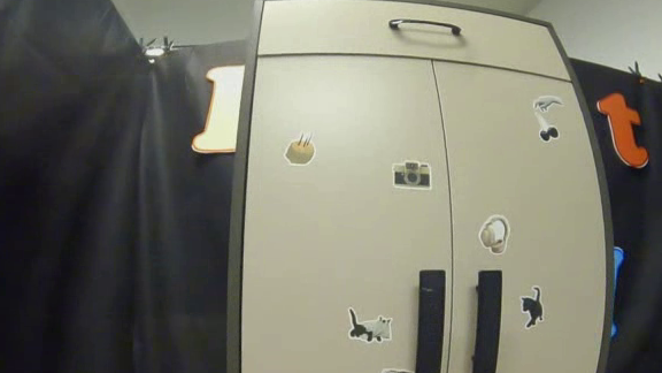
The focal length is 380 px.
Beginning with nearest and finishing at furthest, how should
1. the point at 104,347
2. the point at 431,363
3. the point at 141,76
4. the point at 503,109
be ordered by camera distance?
the point at 431,363 → the point at 503,109 → the point at 104,347 → the point at 141,76

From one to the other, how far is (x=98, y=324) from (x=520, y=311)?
2.531ft

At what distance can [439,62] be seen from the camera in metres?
0.478

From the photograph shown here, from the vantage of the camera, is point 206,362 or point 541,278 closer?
point 541,278

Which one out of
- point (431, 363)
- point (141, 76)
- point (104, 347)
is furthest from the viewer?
point (141, 76)

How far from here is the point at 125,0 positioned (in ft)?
5.285

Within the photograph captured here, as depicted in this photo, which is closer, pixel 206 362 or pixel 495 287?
pixel 495 287

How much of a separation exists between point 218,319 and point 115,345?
0.849ft

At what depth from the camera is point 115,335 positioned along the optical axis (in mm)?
655

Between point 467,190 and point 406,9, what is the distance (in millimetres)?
340

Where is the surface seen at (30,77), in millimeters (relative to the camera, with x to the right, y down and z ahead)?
(-471, -228, 425)

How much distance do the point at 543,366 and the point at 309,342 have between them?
297 mm

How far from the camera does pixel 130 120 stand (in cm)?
82.8

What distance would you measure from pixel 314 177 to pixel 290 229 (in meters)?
0.073

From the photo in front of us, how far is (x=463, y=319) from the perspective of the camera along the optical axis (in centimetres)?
37.6

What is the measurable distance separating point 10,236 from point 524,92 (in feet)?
2.620

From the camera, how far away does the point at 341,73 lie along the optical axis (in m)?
0.467

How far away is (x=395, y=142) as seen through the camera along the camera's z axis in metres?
0.434

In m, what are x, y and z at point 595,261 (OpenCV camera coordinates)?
(0.359, 0.096, 0.391)

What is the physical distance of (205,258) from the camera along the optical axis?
0.792 metres

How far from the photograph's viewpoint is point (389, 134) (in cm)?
43.7

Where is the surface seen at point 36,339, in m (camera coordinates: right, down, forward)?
(-0.490, 0.268, 0.414)

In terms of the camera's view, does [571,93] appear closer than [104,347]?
Yes
